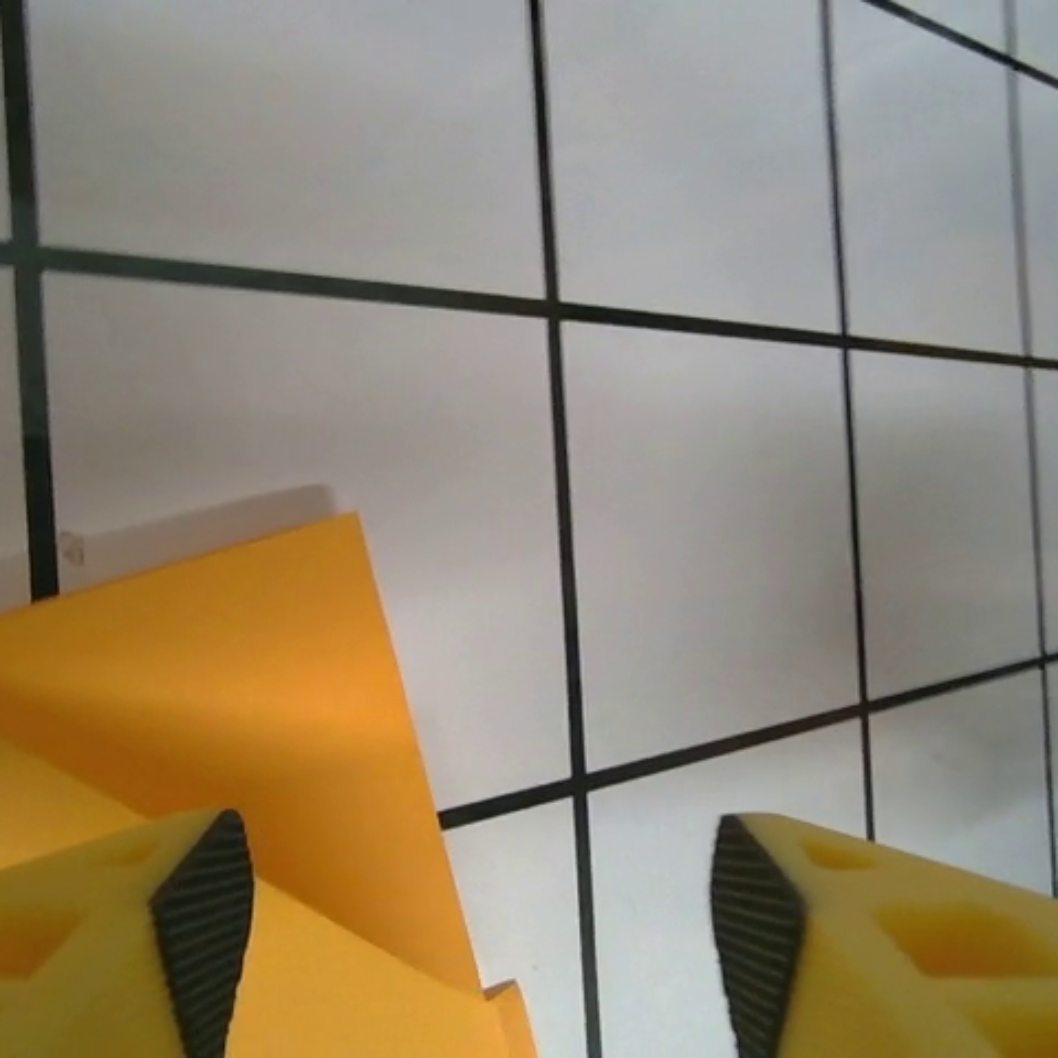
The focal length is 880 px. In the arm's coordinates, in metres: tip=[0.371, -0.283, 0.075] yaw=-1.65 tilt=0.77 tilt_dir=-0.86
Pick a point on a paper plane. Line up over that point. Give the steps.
Paper plane: at (186, 706)
Going straight down, the gripper lands at: (264, 754)
Error right in the picture ≈ -0.014 m
Error up in the picture ≈ 0.010 m
Picture right, in the arm's axes = (cos(yaw), sin(yaw)) = (cos(-1.65), sin(-1.65)) = (-0.079, -0.997)
Picture up, in the arm's axes = (-sin(yaw), cos(yaw)) = (0.997, -0.079)
Move = error right × picture right + error up × picture up = -0.014 × (-0.079, -0.997) + 0.010 × (0.997, -0.079) = (0.011, 0.013) m
Target = tip + move = (0.371, -0.283) + (0.011, 0.013) = (0.382, -0.270) m
Length of the move = √(0.011² + 0.013²) = 0.017 m
Lined up before the move (within 0.02 m)? 0.017 < 0.02, so yes
